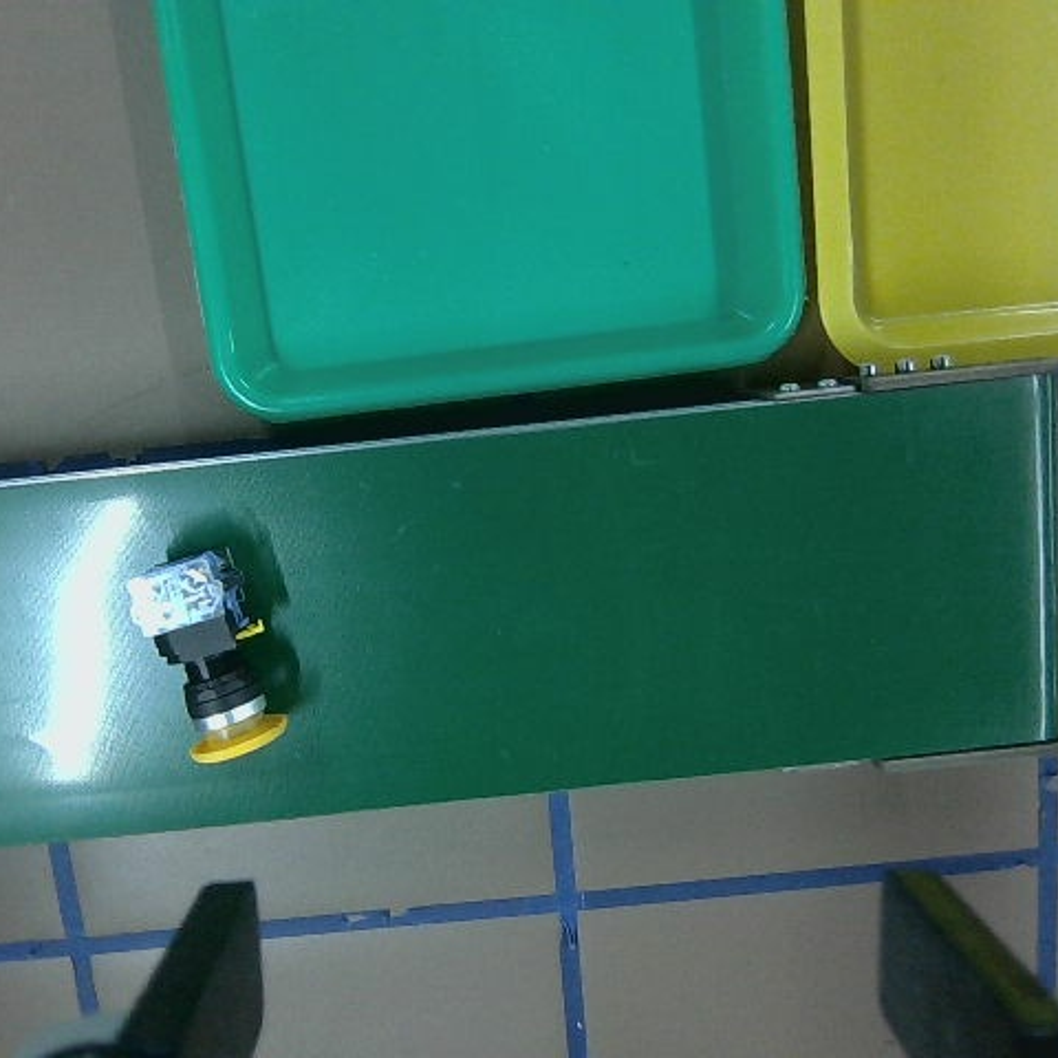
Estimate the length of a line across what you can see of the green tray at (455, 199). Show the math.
True span ≈ 25.0 cm
Opposite edges: (189, 212), (794, 174)
Span in pixels = √((794 - 189)² + (212 - 174)²) = 606 px
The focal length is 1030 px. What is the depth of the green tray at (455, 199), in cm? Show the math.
Distance = focal length × true span / span in pixels = 1030 × 25.0 / 606 = 42.5 cm
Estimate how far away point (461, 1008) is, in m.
0.518
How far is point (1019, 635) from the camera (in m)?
0.409
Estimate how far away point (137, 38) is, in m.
0.438
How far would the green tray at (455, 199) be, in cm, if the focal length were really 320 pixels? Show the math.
Distance = focal length × true span / span in pixels = 320 × 25.0 / 606 = 13.2 cm
